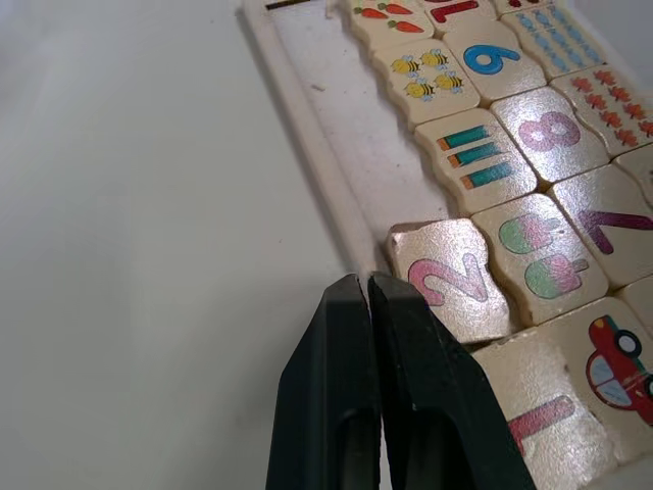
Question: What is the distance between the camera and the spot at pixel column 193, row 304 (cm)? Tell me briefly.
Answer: 11 centimetres, roughly.

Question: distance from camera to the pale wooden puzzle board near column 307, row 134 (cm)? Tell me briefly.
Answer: 13 centimetres.

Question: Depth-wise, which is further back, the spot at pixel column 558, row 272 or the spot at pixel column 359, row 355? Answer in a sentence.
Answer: I'd go with the spot at pixel column 558, row 272.

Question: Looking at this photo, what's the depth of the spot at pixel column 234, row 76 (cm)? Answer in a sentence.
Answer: I'd estimate 15 centimetres.

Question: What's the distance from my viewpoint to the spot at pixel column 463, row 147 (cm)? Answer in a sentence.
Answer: The depth is 13 centimetres.

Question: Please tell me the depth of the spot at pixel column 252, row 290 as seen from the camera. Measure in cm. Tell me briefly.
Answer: 11 centimetres or so.

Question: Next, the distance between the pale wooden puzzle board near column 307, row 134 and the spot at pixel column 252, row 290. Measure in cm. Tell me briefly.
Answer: Approximately 6 centimetres.

